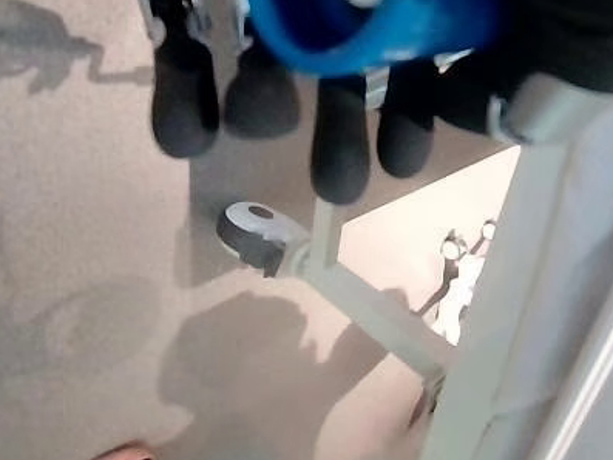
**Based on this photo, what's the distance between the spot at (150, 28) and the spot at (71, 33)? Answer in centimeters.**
44.0 centimetres.

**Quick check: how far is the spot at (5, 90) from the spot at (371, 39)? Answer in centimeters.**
49.7 centimetres.

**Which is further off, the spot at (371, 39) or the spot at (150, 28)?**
The spot at (150, 28).

